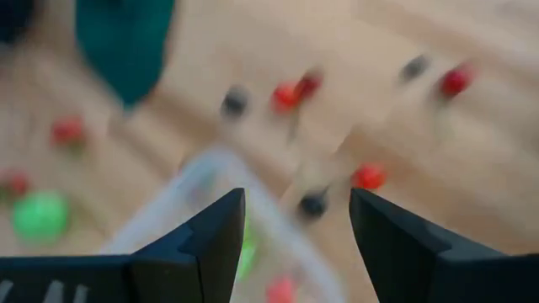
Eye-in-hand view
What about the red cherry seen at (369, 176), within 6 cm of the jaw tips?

No.

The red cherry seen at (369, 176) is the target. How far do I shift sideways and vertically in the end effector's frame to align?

7.3 cm right; 4.7 cm down.

